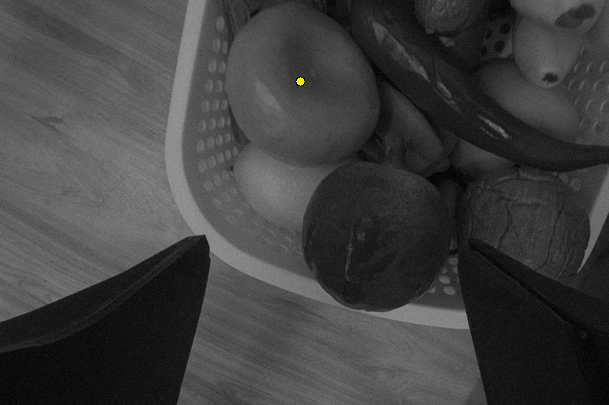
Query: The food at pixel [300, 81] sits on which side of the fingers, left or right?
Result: For the food at pixel [300, 81], it's left.
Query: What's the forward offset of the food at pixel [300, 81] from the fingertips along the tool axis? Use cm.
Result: Looks like 9.8 centimetres.
